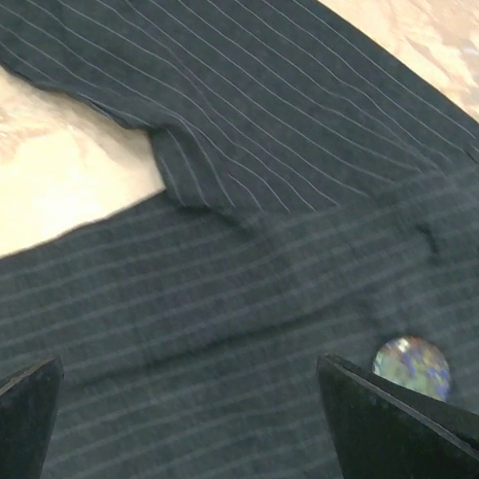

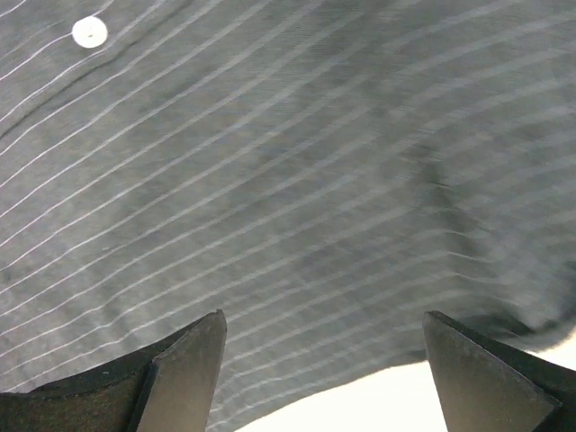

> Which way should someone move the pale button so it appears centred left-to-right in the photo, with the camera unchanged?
Right.
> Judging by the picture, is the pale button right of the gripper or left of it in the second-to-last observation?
Right.
